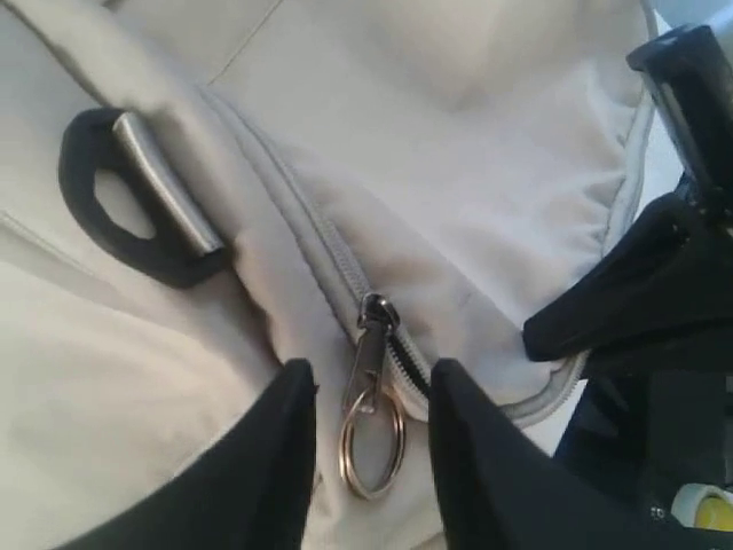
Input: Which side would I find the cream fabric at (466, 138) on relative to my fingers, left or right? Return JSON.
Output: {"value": "right"}
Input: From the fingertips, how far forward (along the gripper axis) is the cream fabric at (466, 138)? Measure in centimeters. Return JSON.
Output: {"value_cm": 22.6}
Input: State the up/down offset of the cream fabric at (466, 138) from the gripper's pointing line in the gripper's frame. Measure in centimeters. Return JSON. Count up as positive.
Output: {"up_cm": 1.8}
